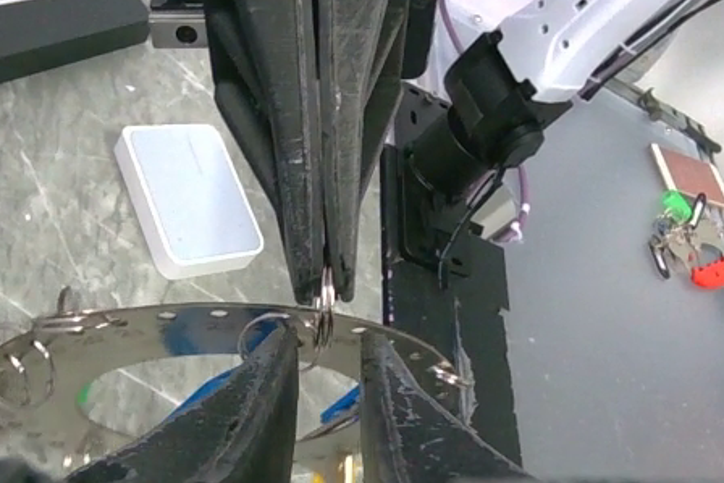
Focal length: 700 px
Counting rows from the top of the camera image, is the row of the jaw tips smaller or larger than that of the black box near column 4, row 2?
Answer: Larger
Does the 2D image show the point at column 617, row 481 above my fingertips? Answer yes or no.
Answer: No
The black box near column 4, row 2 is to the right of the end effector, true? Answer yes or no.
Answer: No
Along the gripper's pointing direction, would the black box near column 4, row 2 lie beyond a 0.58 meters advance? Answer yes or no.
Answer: No
